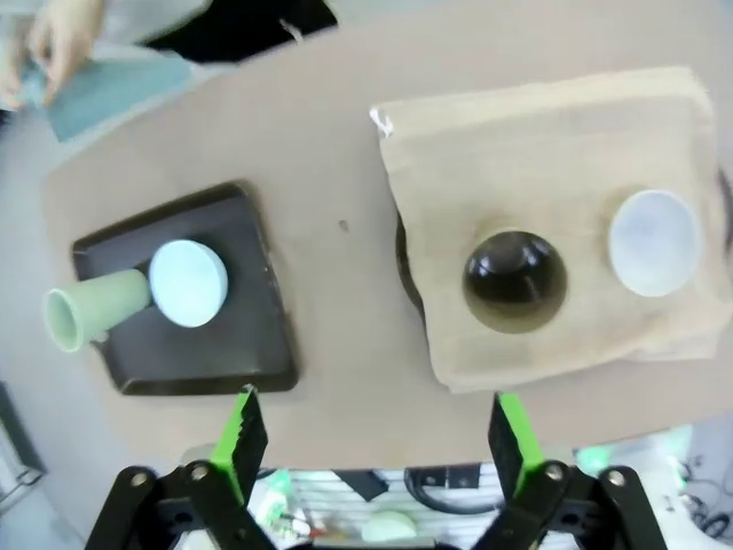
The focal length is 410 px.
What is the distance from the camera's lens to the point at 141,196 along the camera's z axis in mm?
552

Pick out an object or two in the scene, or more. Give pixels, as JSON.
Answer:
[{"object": "brown tumbler", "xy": [513, 282]}]

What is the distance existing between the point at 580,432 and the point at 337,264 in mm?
402

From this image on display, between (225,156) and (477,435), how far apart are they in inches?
19.84

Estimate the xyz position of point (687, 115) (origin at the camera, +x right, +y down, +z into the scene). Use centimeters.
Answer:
(36.8, -19.3, 34.8)

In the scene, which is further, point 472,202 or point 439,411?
point 439,411

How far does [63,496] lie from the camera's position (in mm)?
2647

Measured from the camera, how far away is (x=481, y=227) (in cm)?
44.9

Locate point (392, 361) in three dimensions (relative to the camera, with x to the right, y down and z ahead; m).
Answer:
(0.032, 0.100, 0.528)

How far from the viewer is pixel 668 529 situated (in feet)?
1.397

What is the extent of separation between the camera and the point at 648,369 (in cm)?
45.2

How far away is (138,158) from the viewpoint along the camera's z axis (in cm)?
53.7

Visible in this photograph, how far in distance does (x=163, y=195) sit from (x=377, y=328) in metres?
0.358

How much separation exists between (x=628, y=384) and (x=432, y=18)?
516mm

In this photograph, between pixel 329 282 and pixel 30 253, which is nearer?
pixel 329 282

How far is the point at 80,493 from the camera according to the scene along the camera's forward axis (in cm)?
250.2

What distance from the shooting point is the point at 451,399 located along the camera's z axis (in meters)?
0.525
